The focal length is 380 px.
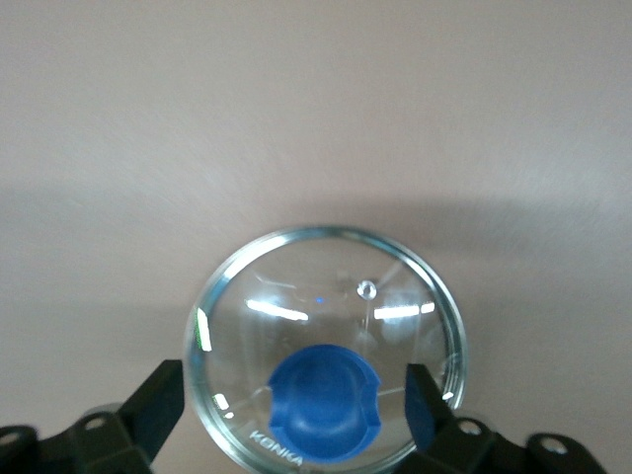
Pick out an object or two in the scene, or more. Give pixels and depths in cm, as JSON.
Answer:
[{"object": "knob", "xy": [325, 401], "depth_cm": 18.2}]

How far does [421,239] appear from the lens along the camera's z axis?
0.758 feet

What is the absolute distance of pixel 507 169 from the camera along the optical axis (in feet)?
0.74

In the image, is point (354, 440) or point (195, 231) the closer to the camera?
point (354, 440)

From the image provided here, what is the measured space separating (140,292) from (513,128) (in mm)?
246

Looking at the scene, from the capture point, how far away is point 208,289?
235mm

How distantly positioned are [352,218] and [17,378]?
23.6 centimetres

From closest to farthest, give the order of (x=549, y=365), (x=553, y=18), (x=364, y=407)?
(x=364, y=407) → (x=553, y=18) → (x=549, y=365)

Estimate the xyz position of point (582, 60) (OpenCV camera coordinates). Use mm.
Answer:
(152, -104, 219)

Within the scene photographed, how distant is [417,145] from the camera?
0.739 feet

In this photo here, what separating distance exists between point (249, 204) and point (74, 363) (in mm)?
152

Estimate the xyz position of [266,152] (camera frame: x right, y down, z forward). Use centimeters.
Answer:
(-3.1, -5.3, 22.7)

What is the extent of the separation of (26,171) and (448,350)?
279mm

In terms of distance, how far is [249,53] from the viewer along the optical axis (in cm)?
22.1

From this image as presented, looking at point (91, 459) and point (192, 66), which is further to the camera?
point (192, 66)

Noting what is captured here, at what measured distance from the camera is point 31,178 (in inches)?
9.04

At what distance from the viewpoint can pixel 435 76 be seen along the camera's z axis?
22.1 centimetres

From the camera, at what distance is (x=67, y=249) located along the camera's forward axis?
0.23m
